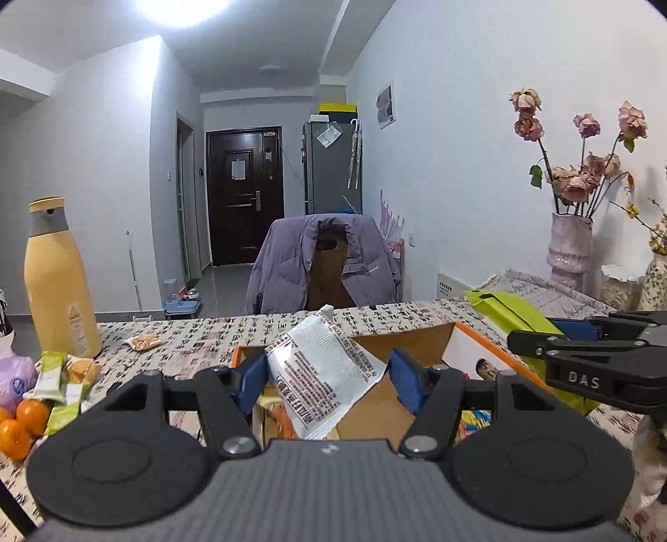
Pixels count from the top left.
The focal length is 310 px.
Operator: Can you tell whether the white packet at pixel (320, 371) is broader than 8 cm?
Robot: nope
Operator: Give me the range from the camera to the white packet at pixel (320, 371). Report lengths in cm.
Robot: 13.9
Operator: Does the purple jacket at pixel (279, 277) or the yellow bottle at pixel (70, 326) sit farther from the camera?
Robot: purple jacket
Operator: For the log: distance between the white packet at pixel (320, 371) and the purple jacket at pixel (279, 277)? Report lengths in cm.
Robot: 109.4
